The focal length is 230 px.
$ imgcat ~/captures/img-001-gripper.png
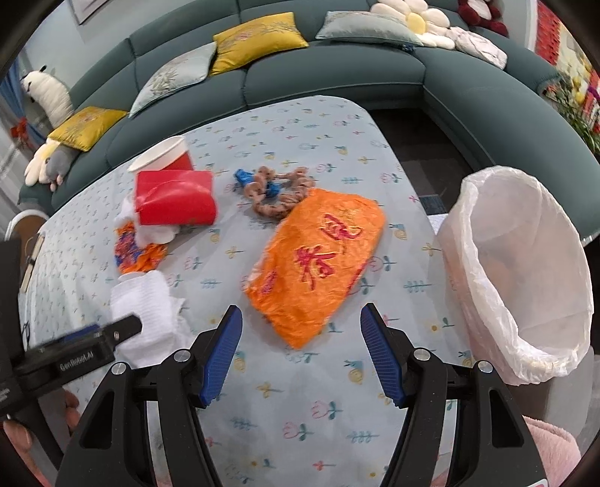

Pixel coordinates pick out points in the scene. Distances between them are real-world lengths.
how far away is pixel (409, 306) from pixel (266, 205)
170mm

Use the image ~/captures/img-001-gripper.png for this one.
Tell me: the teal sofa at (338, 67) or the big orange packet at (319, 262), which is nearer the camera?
The big orange packet

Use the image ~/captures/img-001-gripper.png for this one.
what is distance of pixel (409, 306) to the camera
176mm

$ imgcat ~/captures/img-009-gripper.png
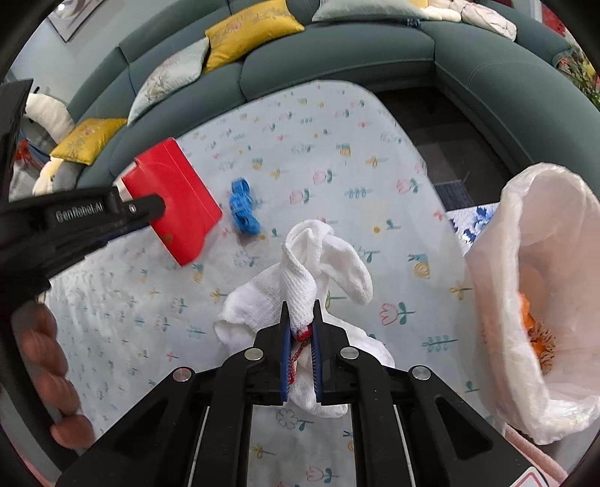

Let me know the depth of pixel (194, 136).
342mm

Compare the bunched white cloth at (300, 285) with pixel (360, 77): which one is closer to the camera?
The bunched white cloth at (300, 285)

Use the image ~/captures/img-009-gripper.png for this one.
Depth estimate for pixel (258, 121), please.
293mm

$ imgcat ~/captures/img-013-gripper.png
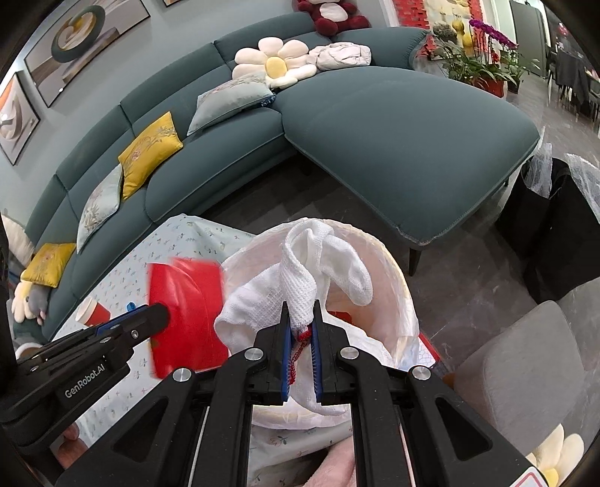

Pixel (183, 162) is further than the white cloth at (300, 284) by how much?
730mm

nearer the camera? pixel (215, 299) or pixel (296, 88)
Pixel (215, 299)

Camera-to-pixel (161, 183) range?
832mm

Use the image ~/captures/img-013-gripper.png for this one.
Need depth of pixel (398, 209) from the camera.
441mm

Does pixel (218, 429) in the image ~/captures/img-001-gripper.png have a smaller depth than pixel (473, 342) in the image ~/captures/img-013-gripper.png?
Yes

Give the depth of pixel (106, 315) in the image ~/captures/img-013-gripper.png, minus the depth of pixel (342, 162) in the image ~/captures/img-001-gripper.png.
92mm

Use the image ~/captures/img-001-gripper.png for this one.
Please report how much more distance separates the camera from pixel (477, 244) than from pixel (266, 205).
73mm

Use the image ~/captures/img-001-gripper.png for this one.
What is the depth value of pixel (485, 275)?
137mm

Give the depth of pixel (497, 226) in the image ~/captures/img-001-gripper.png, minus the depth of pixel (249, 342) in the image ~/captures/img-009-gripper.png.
131mm

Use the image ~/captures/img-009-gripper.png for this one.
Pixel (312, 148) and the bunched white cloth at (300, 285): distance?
179mm

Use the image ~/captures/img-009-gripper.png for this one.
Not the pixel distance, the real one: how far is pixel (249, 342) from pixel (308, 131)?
233mm

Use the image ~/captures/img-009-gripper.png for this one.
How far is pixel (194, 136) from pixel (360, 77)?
594mm

